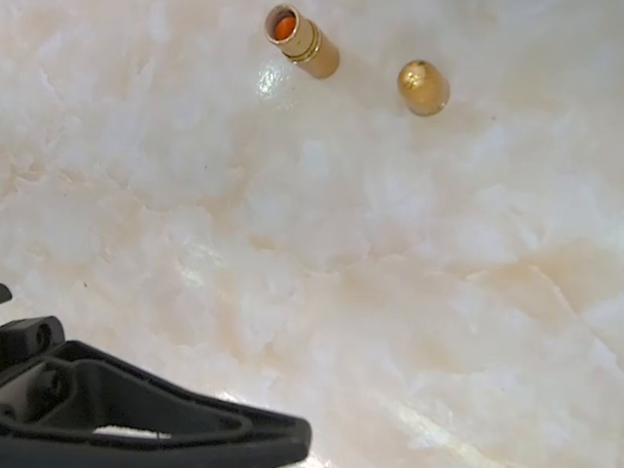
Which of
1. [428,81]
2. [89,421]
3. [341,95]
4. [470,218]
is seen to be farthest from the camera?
[341,95]

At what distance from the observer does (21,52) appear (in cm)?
37.1

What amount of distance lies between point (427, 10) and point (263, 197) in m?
0.116

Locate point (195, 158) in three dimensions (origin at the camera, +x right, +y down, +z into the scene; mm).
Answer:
(-69, -41, 326)

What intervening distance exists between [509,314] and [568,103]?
8.8cm

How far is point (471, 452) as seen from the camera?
27.7 cm

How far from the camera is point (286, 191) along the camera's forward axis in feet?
1.010

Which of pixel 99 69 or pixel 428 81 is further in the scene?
pixel 99 69

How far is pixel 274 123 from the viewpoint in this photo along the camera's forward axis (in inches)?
12.26

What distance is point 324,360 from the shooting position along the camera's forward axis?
0.979 feet

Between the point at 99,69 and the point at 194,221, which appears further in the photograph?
the point at 99,69

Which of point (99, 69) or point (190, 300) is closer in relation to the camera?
point (190, 300)

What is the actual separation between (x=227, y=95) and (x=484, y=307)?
0.167 metres

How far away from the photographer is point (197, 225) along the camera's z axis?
32.4 centimetres

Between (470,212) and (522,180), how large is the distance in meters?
0.025

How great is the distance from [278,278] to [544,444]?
13.8 centimetres

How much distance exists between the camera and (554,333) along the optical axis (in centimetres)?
26.9

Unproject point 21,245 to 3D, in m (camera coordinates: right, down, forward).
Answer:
(-0.198, 0.007, 0.366)

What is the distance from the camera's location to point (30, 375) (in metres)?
0.130

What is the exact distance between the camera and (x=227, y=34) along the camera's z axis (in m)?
0.322

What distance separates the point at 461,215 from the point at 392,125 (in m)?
0.052

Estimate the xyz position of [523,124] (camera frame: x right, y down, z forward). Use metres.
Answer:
(0.090, -0.045, 0.275)

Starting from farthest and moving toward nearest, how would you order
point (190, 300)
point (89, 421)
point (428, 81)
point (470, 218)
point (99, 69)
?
point (99, 69), point (190, 300), point (470, 218), point (428, 81), point (89, 421)
